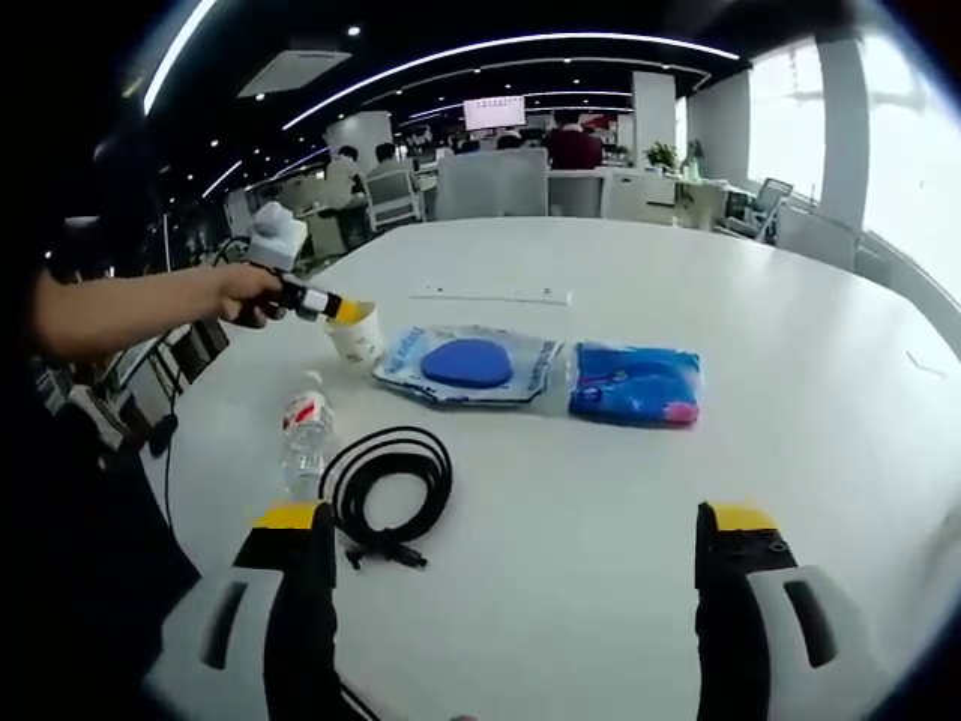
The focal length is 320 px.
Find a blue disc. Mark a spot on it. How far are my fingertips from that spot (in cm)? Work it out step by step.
Where the fingertips would meet: pixel (532, 495), depth: about 12.8 cm
Blue disc: pixel (461, 364), depth: about 37.5 cm
Ahead = object depth - fingertip depth = 37.5 - 12.8 = 24.7 cm
Right of the fingertips: about -6.4 cm
Down from the fingertips: about -5.8 cm
Straight-line distance = sqrt(ahead^2 + right^2 + down^2) = sqrt(24.7^2 + (-6.4)^2 + (-5.8)^2) = 26.2 cm
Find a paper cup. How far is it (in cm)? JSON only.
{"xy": [358, 341], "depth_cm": 36.1}
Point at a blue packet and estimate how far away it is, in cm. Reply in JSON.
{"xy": [638, 386], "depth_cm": 29.5}
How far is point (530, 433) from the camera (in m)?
0.305
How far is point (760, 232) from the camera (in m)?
1.613
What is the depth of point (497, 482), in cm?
26.5
